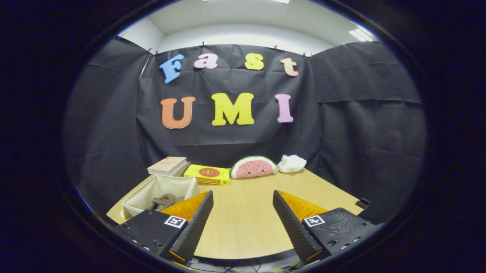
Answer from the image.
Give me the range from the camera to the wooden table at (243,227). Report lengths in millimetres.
308 mm
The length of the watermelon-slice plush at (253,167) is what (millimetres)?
284 mm
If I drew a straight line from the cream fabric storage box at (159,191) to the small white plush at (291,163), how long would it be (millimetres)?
779 mm
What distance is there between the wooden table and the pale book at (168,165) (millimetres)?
585 mm
